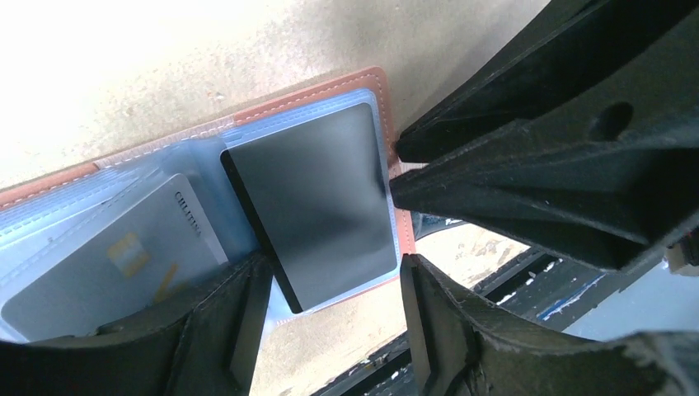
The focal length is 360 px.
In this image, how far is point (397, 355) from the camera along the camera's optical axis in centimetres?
24.6

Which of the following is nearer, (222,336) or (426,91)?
(222,336)

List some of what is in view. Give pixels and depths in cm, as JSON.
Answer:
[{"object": "card holder", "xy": [330, 87], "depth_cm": 13.0}, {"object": "grey-blue card", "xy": [321, 206], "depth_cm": 13.9}, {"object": "light blue card", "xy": [115, 264], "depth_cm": 10.0}]

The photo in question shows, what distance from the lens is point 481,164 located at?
0.102 metres

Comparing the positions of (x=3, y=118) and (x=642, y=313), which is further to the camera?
(x=642, y=313)

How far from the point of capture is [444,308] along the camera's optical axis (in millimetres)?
86

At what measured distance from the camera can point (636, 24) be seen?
3.54 inches

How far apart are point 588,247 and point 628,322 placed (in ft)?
1.493

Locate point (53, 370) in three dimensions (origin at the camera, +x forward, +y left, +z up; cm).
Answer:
(4.4, 3.8, -2.2)

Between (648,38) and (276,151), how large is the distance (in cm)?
11.1

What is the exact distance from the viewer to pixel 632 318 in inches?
17.64

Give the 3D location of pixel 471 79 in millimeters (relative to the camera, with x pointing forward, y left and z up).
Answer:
(121, -40, 41)

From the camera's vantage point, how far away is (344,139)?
131mm

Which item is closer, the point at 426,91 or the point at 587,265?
the point at 587,265

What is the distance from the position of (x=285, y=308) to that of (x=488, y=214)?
0.324 ft

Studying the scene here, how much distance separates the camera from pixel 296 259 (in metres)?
0.145

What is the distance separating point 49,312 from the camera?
8.9cm

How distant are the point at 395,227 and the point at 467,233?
7.3cm
